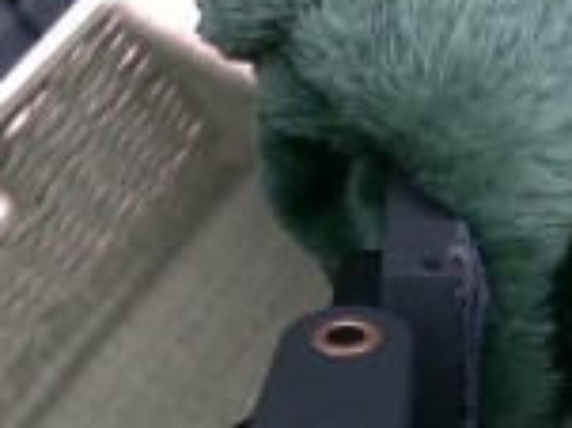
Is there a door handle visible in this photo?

No.

Can you see whether the spot at x=357, y=70 or the spot at x=248, y=126 is farther from the camera?

the spot at x=248, y=126

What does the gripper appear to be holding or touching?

A fuzzy green item.

Is the spot near x=528, y=62 at less than 21 centimetres from the camera?

yes

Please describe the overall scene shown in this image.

The image is a slightly blurry close-up in which dark gripper parts, one with a copper-coloured ring around a hole, are seen against a plush green item. To the left is a pale, woven-looking container with a textured side and a lighter rim. A dark area is visible in the upper left corner.

So how far away from us is the spot at x=157, y=85 in this picture (centimetres)?

39.9 centimetres

